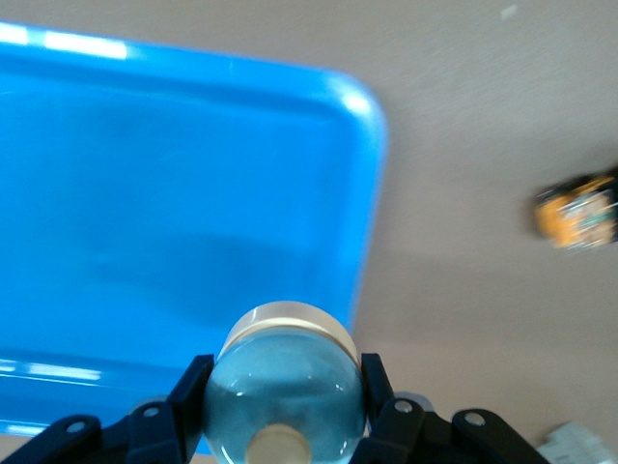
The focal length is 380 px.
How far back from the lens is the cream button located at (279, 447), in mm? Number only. 113
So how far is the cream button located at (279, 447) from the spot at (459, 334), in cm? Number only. 20
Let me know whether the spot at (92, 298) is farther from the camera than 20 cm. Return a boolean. true
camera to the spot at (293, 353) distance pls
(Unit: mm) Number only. 126
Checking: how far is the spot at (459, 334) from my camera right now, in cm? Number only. 27
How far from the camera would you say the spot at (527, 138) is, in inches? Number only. 9
